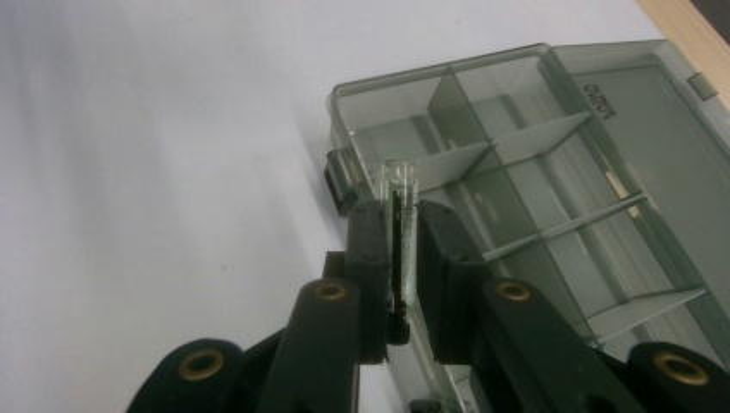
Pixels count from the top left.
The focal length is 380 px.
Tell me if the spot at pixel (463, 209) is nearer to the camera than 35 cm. Yes.
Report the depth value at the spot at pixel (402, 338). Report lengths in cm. 9.1 cm.
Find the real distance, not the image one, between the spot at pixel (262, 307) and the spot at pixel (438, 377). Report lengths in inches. 3.3 in.
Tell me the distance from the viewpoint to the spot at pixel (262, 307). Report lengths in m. 0.174 m.
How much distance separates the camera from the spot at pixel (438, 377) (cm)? 13.7 cm.
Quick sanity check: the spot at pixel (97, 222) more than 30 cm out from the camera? No.
